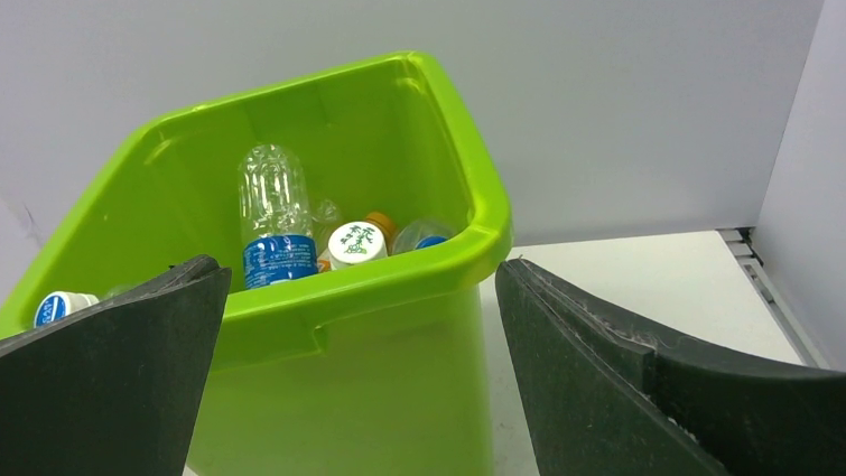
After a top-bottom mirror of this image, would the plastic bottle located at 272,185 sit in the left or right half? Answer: left
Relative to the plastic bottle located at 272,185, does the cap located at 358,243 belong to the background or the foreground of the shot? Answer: the foreground
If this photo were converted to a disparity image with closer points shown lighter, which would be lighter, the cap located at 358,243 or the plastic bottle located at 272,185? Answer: the cap
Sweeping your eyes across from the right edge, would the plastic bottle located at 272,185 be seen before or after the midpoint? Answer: after
